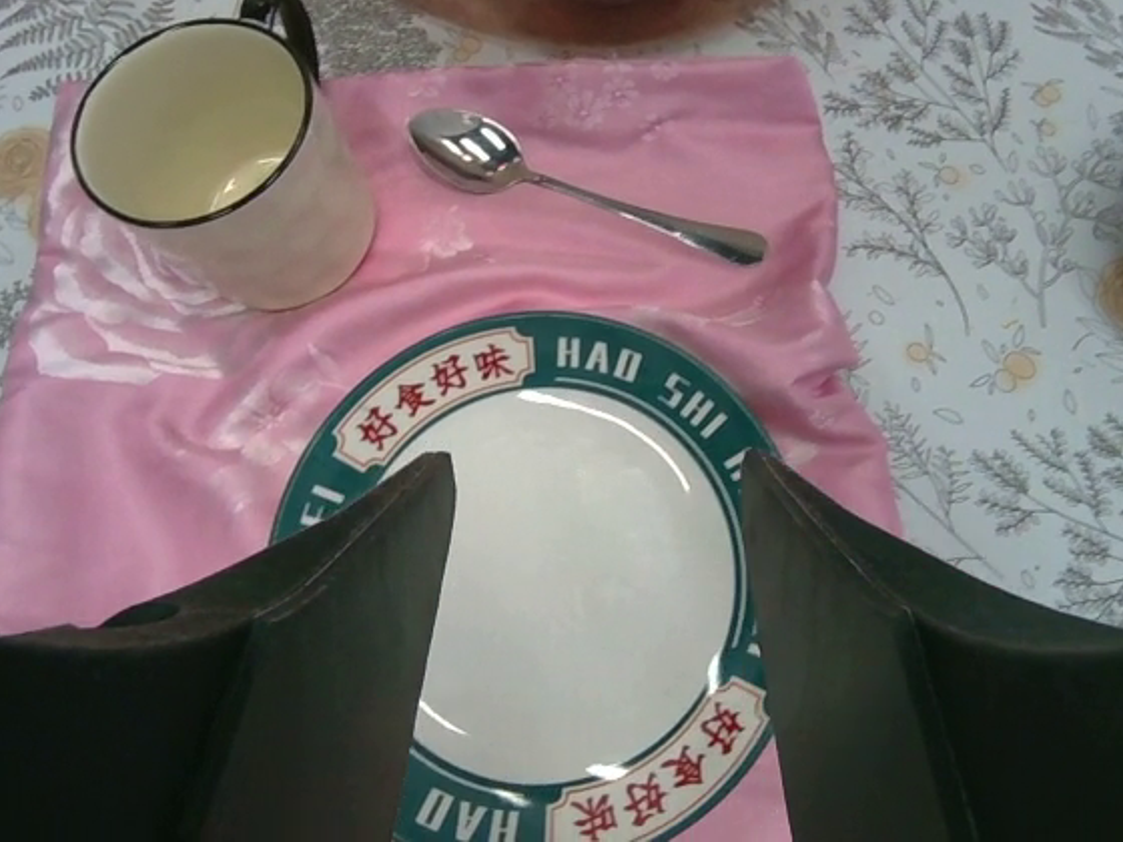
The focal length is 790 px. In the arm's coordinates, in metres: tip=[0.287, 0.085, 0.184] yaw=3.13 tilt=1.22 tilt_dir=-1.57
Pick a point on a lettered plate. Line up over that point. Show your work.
Lettered plate: at (582, 580)
Spot straight below the gripper: (609, 564)
Gap right in the picture ≈ -0.010 m
Gap up in the picture ≈ -0.005 m
Picture right, in the arm's axes = (cos(yaw), sin(yaw)) = (cos(3.13), sin(3.13)) = (-1.000, 0.012)
Picture up, in the arm's axes = (-sin(yaw), cos(yaw)) = (-0.012, -1.000)
Move = gap right × picture right + gap up × picture up = -0.010 × (-1.000, 0.012) + (-0.005) × (-0.012, -1.000) = (0.010, 0.005) m
Goal = tip + move = (0.287, 0.085) + (0.010, 0.005) = (0.297, 0.090) m
Distance to move = √(0.010² + 0.005²) = 0.011 m
Lined up before the move (within 0.02 m)? 0.011 < 0.02, so yes
